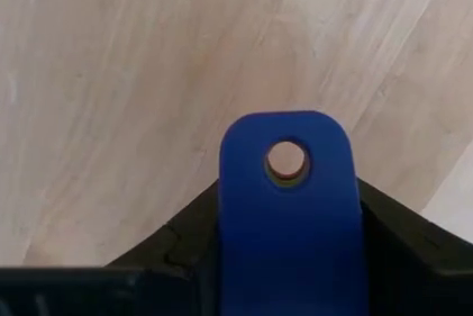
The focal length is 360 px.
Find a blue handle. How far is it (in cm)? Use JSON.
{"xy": [293, 273], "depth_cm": 7.3}
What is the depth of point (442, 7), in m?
0.12
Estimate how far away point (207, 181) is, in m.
0.14
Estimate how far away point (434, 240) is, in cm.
6.6
